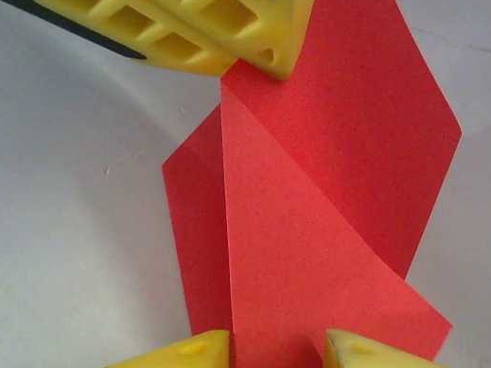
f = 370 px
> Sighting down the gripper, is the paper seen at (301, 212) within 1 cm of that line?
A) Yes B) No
B) No
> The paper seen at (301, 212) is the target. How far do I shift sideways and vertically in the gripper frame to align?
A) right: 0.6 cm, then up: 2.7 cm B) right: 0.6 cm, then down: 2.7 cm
A) right: 0.6 cm, then up: 2.7 cm
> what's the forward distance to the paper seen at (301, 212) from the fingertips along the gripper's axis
2.3 cm
